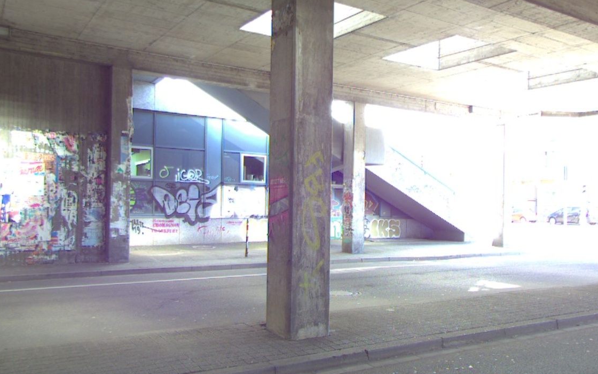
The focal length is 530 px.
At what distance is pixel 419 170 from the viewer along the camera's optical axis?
19939 mm

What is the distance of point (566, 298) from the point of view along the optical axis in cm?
751

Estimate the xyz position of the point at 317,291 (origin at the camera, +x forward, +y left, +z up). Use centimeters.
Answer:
(854, -31, -164)

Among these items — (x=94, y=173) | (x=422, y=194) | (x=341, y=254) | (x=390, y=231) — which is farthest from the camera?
(x=390, y=231)

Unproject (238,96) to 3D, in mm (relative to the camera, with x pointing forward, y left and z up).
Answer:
(15292, 1759, 2501)

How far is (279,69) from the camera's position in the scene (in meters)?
5.43

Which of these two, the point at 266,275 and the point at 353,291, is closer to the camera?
the point at 266,275

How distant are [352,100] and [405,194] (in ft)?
17.4

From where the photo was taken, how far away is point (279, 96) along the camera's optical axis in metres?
5.36

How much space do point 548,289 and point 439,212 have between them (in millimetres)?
12284

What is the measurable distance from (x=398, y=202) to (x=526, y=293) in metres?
13.3

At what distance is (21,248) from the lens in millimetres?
11317

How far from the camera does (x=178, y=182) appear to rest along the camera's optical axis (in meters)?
16.9

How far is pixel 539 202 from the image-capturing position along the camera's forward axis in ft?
176

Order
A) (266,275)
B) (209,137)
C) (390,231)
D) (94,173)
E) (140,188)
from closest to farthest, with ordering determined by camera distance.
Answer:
(266,275) < (94,173) < (140,188) < (209,137) < (390,231)

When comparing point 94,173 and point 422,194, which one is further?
point 422,194

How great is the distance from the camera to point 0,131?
11.1 meters

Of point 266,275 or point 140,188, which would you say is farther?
point 140,188

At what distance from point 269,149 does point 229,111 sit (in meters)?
12.5

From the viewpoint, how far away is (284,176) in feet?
17.3

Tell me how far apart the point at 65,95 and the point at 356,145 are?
8.24m

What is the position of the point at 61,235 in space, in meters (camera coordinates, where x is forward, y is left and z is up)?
(11.76, 5.36, -1.06)

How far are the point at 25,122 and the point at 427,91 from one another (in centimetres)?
1165
